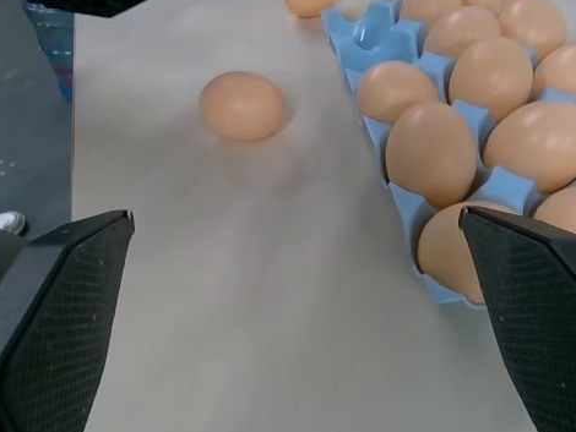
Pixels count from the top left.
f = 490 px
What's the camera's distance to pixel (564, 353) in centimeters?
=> 7.1
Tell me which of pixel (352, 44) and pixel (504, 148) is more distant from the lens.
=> pixel (352, 44)
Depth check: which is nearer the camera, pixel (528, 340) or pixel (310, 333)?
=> pixel (528, 340)
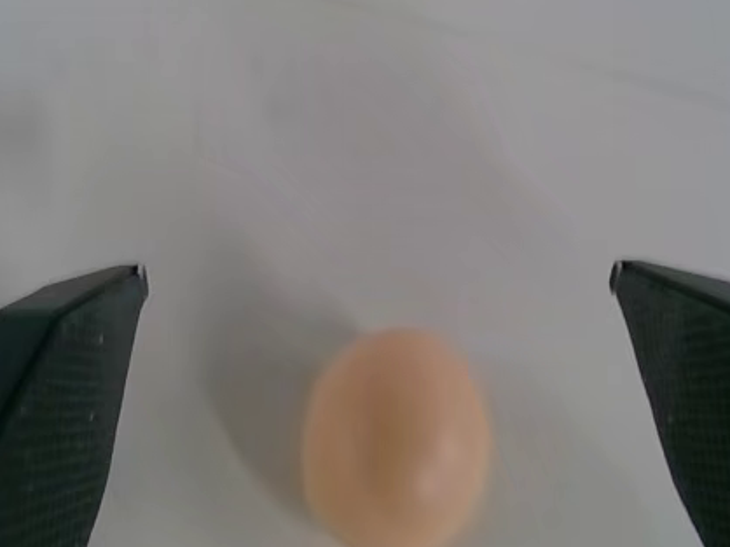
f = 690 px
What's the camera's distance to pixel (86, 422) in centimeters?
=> 7.9
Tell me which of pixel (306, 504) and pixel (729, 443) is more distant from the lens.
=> pixel (306, 504)
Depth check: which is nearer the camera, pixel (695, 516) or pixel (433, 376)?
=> pixel (695, 516)
